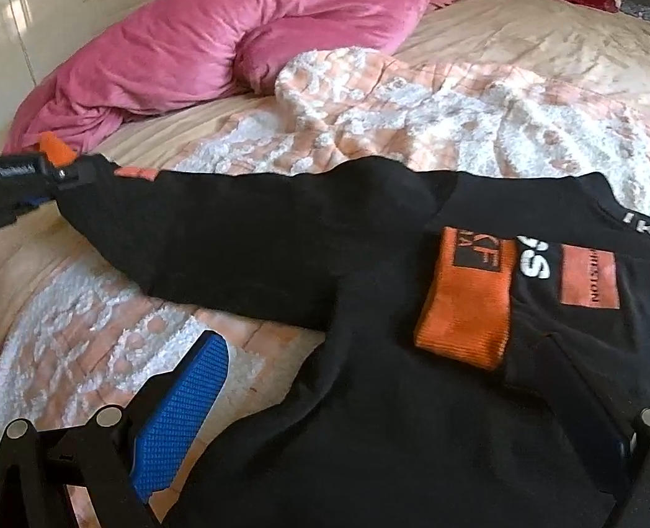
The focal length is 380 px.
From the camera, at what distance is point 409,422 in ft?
0.564

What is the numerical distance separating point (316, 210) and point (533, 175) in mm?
197

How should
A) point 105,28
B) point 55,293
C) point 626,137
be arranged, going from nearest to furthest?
point 55,293
point 626,137
point 105,28

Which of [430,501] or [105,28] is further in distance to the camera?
[105,28]

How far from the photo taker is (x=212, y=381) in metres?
0.106

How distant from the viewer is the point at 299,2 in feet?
1.573

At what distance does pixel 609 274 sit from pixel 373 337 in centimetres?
16.3

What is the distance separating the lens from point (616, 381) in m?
0.154

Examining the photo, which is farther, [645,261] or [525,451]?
[645,261]

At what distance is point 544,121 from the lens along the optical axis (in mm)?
348

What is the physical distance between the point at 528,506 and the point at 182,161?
1.372 ft

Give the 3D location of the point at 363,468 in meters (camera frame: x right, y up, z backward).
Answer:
(0.014, -0.093, -0.155)

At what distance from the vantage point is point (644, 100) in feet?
1.323

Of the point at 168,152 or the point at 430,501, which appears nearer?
the point at 430,501

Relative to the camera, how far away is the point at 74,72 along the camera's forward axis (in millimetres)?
412

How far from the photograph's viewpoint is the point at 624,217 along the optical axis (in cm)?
23.2

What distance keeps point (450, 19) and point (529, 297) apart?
2.696 ft

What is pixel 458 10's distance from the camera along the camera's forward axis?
812mm

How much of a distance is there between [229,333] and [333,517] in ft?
0.431

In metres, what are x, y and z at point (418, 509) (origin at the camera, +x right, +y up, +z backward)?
(0.036, -0.109, -0.139)

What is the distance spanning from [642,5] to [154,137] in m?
1.862

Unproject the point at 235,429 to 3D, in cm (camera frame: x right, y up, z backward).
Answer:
(-4.5, -8.0, -17.0)

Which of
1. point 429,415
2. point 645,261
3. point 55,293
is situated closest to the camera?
point 429,415
